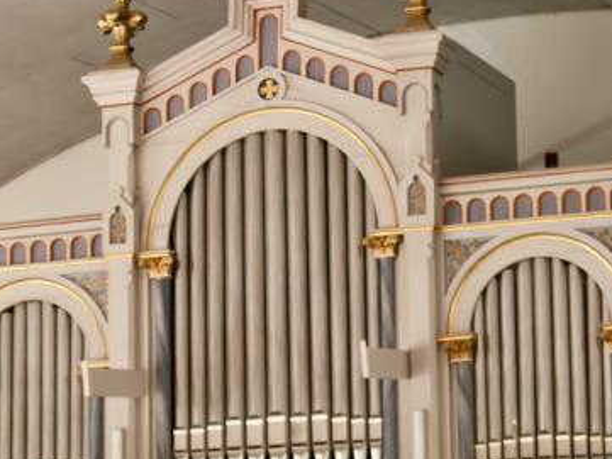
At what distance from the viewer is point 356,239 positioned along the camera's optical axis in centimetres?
1352

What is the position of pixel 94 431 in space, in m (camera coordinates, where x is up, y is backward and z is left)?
(-1.24, -13.90, 1.31)

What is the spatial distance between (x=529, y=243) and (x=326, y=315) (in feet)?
4.36

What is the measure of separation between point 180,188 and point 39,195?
531 cm

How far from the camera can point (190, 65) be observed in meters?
14.1

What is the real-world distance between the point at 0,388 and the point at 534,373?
3.54m

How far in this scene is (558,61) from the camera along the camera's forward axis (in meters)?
17.5

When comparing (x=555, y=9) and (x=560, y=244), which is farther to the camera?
(x=555, y=9)

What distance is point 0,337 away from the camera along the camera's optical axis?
14.4 meters

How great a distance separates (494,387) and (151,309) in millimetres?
2277

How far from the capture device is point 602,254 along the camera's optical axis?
12875 millimetres

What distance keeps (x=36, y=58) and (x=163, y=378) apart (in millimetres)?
4411

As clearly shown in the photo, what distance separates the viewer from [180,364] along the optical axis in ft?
45.3

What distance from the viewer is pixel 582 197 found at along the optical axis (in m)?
13.0

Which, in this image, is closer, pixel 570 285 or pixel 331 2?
pixel 570 285

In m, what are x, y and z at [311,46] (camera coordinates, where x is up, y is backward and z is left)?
(1.12, -13.84, -0.03)

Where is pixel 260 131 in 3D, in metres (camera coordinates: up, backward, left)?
(0.61, -13.90, 0.28)

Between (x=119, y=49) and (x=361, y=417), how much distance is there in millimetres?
2934

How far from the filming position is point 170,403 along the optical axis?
543 inches

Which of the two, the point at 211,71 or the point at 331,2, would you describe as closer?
the point at 211,71

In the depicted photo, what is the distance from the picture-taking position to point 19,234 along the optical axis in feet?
47.5
